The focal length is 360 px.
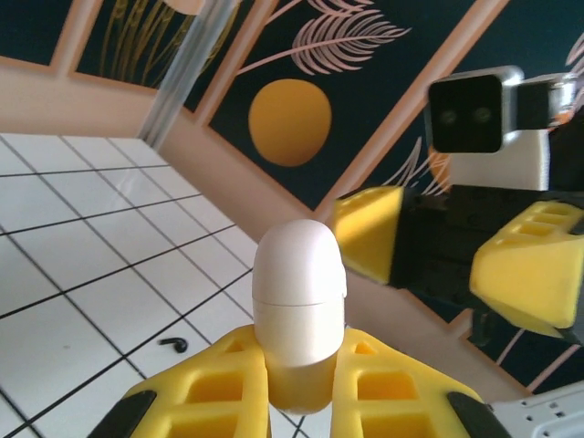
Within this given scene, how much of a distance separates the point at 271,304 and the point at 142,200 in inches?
23.72

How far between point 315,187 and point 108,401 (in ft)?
1.742

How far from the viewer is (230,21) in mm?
742

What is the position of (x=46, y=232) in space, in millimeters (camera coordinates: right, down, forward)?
(-302, 14, 445)

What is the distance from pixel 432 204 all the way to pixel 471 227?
0.098 ft

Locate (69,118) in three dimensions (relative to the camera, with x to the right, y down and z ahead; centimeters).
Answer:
(-39.4, -18.4, 63.9)

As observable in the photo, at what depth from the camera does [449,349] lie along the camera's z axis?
71.9 cm

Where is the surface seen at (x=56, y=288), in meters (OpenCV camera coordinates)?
(-0.257, 0.074, 0.392)

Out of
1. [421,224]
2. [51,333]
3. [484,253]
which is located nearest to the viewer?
[484,253]

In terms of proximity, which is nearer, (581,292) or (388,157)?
(581,292)

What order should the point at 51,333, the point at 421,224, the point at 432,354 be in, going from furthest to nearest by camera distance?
the point at 432,354 → the point at 51,333 → the point at 421,224

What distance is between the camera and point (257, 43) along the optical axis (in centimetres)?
73.3

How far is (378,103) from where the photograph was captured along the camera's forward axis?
682mm

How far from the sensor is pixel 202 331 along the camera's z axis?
470mm

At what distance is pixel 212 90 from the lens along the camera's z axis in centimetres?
78.6

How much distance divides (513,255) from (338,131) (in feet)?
2.045

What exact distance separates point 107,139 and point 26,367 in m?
0.509

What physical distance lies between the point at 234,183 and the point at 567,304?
73.0cm

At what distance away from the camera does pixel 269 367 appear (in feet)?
0.260

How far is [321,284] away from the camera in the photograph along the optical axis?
0.079 meters

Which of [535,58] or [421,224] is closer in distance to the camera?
[421,224]

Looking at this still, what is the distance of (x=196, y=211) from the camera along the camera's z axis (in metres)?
0.704
